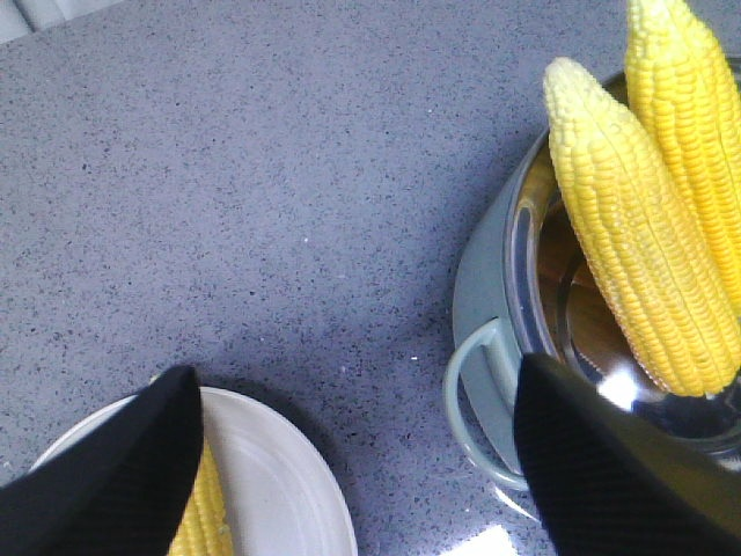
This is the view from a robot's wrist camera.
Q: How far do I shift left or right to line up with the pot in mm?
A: Best guess: 73 mm to the right.
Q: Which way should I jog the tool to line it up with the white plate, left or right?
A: It's left for the white plate.
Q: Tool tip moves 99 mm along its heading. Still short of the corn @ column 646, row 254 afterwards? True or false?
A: true
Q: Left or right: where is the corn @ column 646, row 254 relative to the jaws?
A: Hmm, right.
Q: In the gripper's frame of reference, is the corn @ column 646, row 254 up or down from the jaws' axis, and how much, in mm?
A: Shift 23 mm down.
